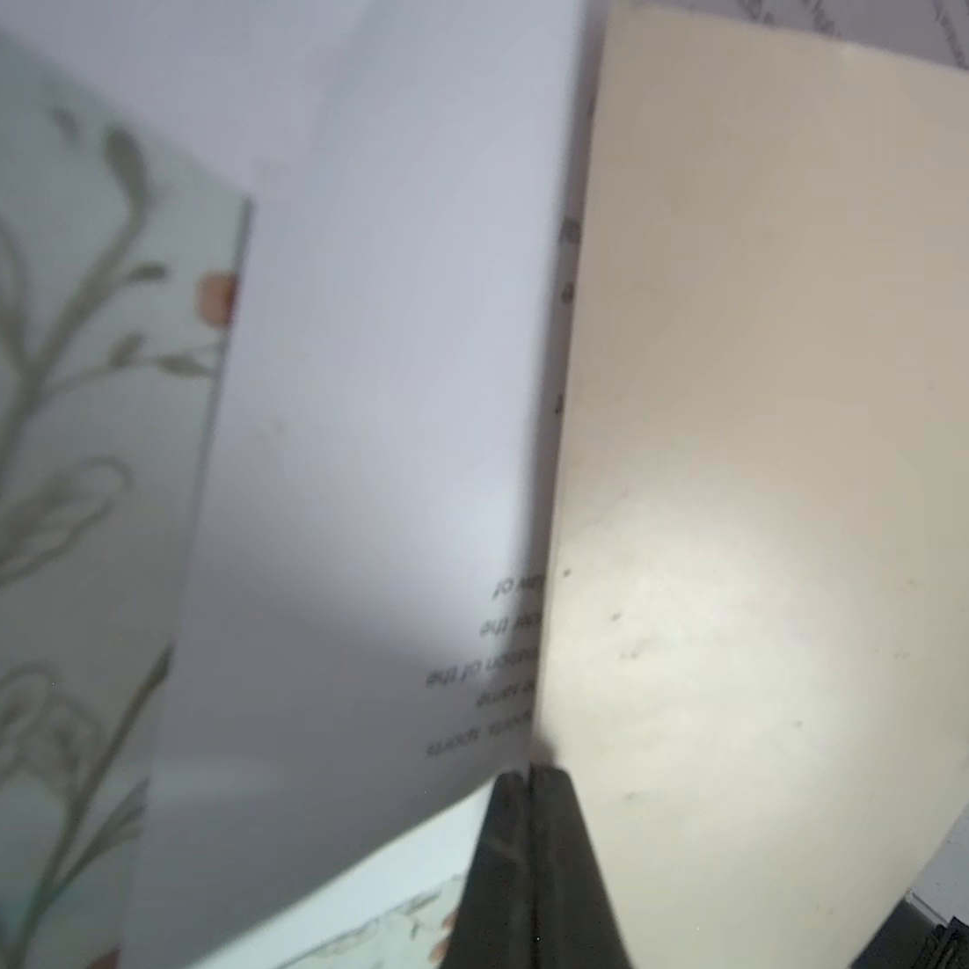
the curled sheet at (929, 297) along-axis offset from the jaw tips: 3 cm.
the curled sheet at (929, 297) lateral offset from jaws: Right: 6 cm.
